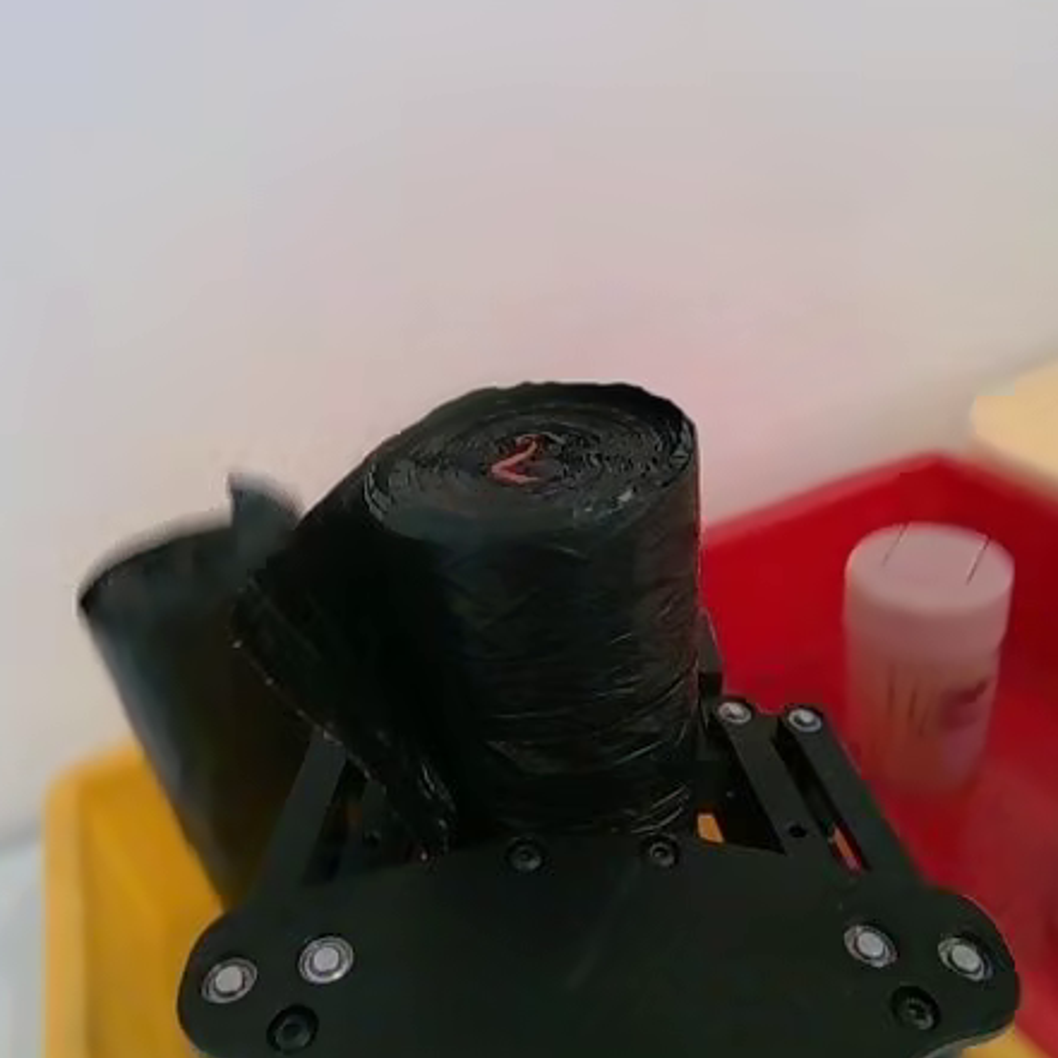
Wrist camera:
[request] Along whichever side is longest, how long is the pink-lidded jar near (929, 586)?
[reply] ~8.1 centimeters
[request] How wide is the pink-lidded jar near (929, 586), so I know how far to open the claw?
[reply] ~4.2 centimeters
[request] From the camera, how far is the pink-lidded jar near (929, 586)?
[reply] ~26.7 centimeters
